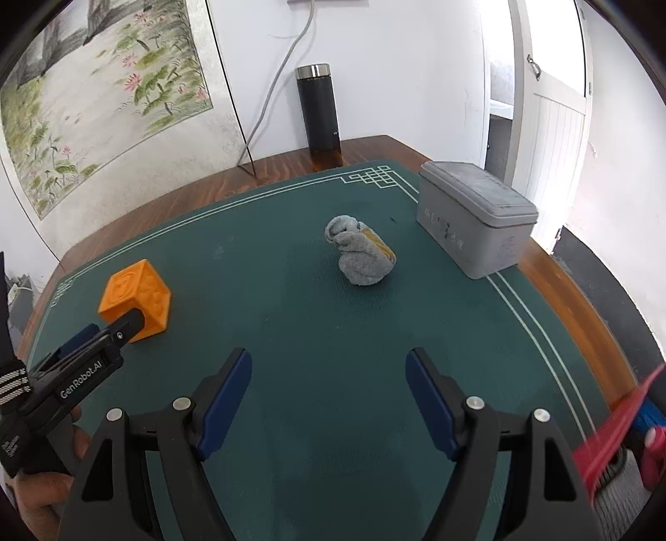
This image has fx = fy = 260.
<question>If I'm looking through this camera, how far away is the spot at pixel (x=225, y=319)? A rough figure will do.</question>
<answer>21 centimetres</answer>
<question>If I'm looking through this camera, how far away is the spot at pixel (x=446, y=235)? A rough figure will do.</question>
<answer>22 centimetres</answer>
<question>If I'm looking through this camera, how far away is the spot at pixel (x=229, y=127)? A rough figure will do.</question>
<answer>44 centimetres</answer>
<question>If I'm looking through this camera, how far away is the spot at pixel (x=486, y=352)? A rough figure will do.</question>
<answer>16 centimetres</answer>
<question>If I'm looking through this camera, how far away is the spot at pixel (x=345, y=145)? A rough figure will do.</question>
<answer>48 centimetres</answer>
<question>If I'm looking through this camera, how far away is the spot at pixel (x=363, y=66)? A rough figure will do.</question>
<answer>40 centimetres</answer>
